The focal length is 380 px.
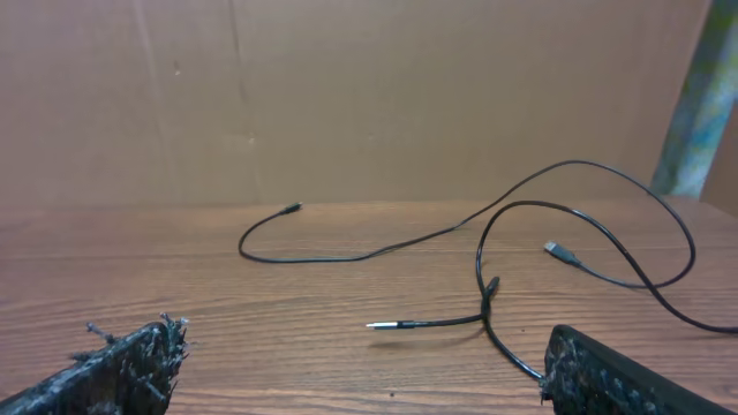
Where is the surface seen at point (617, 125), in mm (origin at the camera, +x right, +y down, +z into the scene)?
(399, -128, 588)

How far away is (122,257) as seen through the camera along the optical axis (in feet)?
1.65

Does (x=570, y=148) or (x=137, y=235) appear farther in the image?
(x=570, y=148)

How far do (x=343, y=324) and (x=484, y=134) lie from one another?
0.39m

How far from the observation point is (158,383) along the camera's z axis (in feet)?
0.28

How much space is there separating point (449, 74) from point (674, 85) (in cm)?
34.3

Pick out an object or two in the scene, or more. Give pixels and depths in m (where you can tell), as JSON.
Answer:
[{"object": "cables", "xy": [481, 248]}, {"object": "brown cardboard wall", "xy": [345, 93], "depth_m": 0.577}]

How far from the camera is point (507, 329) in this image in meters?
0.36

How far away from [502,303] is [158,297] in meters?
0.38

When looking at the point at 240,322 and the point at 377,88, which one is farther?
the point at 377,88

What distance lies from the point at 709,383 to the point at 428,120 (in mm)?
440

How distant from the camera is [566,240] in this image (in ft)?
1.66

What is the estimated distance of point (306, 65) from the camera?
56.2 cm

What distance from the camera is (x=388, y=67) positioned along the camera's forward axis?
1.839 feet

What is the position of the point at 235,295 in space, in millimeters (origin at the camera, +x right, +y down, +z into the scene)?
(-147, 102, 420)

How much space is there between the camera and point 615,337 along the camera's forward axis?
0.34 meters

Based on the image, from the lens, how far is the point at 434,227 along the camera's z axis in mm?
553
